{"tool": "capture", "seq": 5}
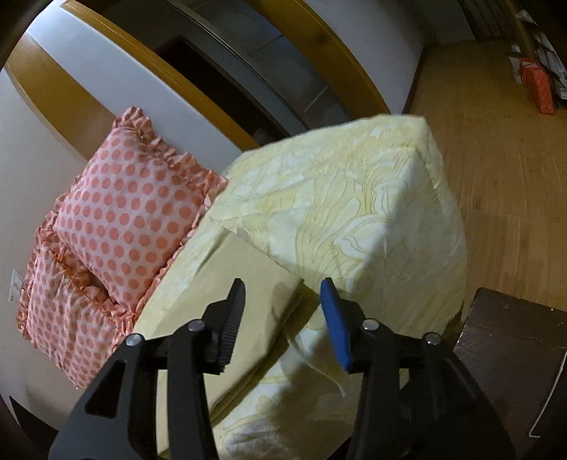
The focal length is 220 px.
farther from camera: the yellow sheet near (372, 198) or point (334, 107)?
My answer is point (334, 107).
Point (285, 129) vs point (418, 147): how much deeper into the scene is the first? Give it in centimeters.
105.3cm farther.
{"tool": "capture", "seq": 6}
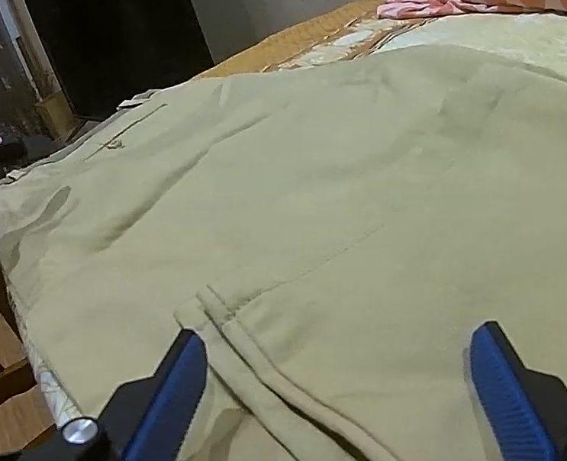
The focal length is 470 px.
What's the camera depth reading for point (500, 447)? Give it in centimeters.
About 8.3cm from the camera.
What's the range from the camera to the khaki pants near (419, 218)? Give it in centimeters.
16.5cm or so.
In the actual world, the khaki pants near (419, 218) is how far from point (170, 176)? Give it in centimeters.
Close to 15.0cm.
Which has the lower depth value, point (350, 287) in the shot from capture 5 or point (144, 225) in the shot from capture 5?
Point (350, 287) in the shot from capture 5, it seems.
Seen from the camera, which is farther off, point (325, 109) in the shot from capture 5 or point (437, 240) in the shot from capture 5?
I'd go with point (325, 109) in the shot from capture 5.
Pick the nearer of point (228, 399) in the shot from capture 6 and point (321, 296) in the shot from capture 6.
That would be point (228, 399) in the shot from capture 6.
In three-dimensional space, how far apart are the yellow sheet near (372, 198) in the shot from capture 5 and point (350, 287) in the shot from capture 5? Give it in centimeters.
Straight line: 6.5cm.
